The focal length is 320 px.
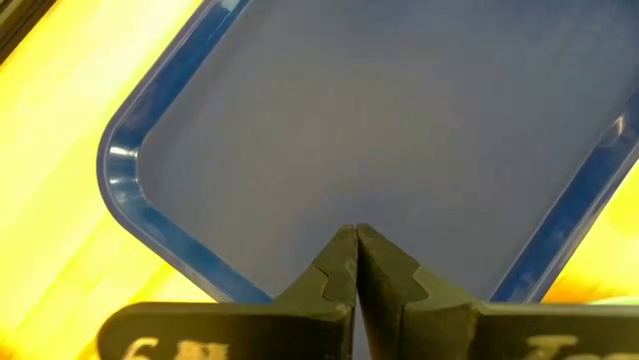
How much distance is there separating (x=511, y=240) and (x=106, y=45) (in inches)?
15.22

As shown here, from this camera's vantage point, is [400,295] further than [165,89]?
No

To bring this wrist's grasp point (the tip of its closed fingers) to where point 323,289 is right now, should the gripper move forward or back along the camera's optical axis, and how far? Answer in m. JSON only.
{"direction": "back", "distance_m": 0.046}

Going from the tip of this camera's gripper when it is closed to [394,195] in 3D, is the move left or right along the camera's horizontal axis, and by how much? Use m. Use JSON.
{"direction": "right", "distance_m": 0.050}

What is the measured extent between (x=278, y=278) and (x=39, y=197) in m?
0.214

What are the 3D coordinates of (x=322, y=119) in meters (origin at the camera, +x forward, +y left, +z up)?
(0.276, -0.001, 0.055)

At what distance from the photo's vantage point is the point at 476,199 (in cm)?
27.0

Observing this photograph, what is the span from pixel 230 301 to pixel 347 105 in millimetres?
183

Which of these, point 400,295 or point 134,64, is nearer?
point 400,295

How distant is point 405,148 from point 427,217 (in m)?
0.061

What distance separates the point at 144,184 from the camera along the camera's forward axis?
27.2 cm

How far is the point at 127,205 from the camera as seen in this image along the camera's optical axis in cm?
26.1

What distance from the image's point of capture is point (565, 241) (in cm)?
25.6

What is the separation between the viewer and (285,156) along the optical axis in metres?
0.274

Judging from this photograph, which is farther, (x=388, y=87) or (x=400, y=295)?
(x=388, y=87)

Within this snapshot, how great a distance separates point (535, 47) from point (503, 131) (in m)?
0.081

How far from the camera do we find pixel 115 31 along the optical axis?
0.923ft

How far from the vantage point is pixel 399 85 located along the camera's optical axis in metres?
0.277

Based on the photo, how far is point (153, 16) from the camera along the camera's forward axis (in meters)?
0.282

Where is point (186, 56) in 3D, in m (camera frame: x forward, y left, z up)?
(0.266, 0.113, 0.105)

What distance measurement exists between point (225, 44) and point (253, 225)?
159 millimetres

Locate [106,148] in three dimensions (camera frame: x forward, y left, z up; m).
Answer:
(0.255, 0.172, 0.028)

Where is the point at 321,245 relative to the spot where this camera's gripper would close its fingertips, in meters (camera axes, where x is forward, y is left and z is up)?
(0.159, 0.010, -0.032)

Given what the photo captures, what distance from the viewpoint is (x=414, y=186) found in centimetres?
27.1

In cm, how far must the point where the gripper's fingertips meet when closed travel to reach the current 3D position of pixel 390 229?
16.7
